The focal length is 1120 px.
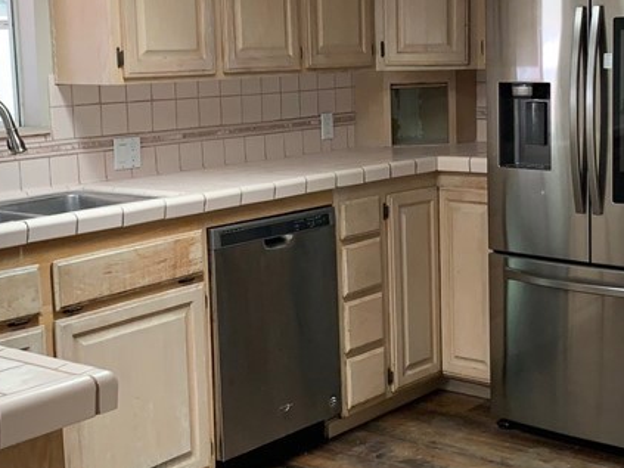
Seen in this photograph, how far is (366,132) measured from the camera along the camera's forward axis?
470 centimetres

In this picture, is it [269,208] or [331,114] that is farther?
[331,114]

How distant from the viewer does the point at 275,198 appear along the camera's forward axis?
11.6 ft

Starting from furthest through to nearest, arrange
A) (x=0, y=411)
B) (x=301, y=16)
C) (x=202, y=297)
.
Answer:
(x=301, y=16)
(x=202, y=297)
(x=0, y=411)

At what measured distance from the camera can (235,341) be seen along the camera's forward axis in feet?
11.4

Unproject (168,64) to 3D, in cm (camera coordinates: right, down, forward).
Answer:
(-45, -54, 361)

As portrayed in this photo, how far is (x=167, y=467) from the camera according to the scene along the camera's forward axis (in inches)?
131

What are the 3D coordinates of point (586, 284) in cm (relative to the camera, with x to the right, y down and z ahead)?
(89, 16, 359)

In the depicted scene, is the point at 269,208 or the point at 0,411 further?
the point at 269,208

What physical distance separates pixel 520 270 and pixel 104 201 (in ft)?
4.54

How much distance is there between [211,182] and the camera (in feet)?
12.0

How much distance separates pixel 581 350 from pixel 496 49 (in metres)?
1.04

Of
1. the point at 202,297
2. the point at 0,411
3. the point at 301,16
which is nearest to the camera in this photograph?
the point at 0,411

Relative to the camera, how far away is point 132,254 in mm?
3171

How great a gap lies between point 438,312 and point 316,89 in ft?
3.46

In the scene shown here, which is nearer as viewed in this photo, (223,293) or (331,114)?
(223,293)

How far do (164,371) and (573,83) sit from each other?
1.54m

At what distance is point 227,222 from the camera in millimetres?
3442

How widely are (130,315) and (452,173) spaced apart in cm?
144

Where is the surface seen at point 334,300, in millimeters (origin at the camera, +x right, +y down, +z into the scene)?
(78, 223, 3802)

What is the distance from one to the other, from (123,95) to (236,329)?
93 cm

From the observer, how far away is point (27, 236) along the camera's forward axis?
2.90 m

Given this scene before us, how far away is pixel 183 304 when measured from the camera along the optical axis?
10.9 feet
